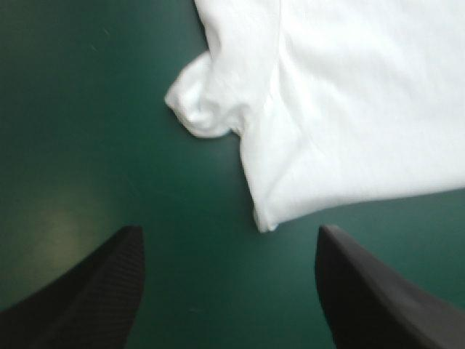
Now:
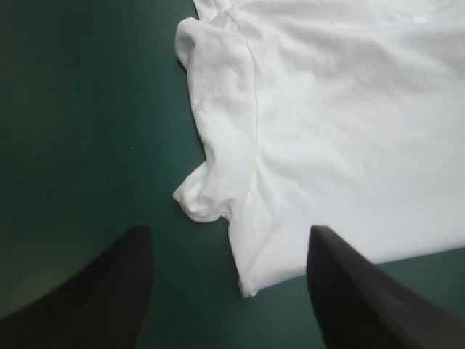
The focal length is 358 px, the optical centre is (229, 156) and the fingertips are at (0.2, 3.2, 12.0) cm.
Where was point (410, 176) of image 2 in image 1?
out of view
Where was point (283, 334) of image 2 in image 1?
[309, 275]
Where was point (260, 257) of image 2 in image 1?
[282, 182]
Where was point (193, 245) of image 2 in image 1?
[194, 165]
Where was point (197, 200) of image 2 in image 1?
[198, 106]
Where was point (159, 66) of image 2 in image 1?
out of view
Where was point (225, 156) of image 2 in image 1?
[236, 42]
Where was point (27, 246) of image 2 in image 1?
out of view
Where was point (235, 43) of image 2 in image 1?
out of view
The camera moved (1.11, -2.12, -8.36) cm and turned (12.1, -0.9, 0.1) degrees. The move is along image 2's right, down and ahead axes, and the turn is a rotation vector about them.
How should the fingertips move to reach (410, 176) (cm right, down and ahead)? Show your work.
Same point in image 1: out of view, so can't triangulate
Estimated depth ≈ 33.0 cm
Right of the camera ≈ 16.4 cm
Down from the camera ≈ 1.8 cm
Offset = (right, down, depth) - fingertips = (16.4, 1.8, 33.0) - (0.2, 3.2, 12.0) = (16.2, -1.4, 21.0) cm
Is that point where the fingertips would close? no
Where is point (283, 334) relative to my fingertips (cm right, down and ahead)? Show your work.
Same point in image 1: (309, 275)
Lens distortion: small
Without the rotation = (309, 275) rotated by (-12.1, 0.9, -0.1) degrees = (324, 367)
Shift in x = 324 - 283 = 41 px
Pixels from centre = 324 - 229 = 95 px
Depth = (focal length * move right - pixels from centre * move ahead) / shift = (358 * 1.11 - 95 * (-8.36)) / 41 = (397.38 - (-794.2)) / 41 = 1191.58 / 41 = 29.1 cm
Right of the camera ≈ 4.3 cm
Down from the camera ≈ 14.2 cm
Offset = (right, down, depth) - fingertips = (4.3, 14.2, 29.1) - (0.2, 3.2, 12.0) = (4.1, 11.0, 17.1) cm
Is that point where the fingertips would close? no
